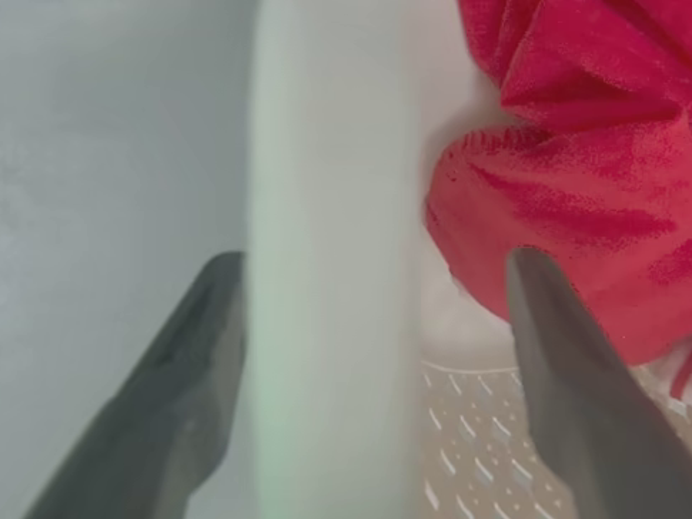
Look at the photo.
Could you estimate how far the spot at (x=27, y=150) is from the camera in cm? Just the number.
19.7
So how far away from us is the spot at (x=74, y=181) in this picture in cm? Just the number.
20.2
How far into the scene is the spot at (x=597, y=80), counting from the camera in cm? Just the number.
18.2
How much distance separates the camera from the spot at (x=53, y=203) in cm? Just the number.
20.3
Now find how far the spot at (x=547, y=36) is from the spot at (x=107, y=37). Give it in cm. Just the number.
11.7
